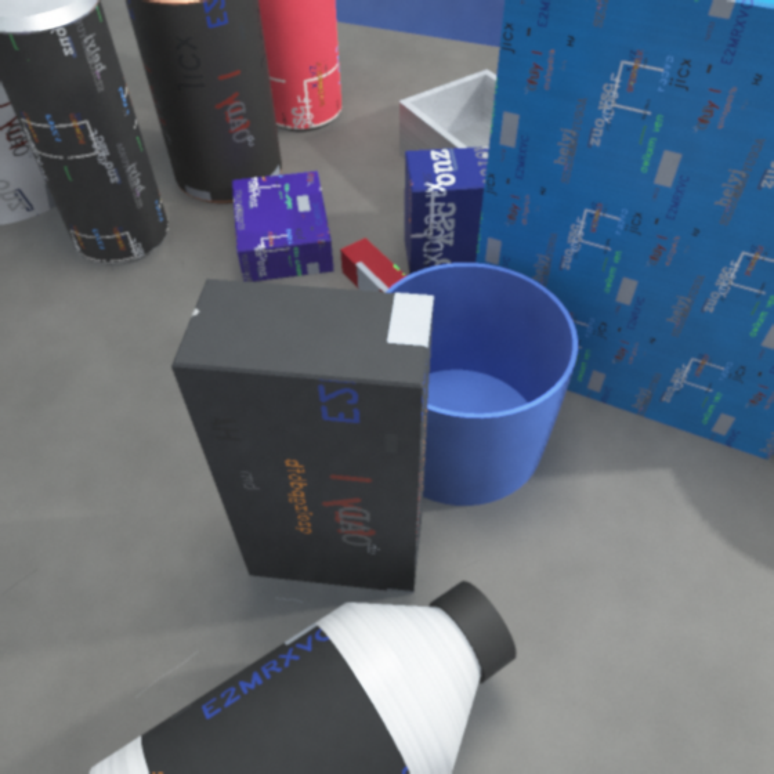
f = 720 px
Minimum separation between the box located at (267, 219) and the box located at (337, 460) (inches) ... 5.4 inches
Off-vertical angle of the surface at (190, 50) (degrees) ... 0°
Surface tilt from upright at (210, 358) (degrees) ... 89°
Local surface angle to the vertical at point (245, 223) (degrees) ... 90°
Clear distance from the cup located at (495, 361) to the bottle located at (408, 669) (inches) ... 1.8 inches
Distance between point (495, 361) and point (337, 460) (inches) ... 5.7 inches
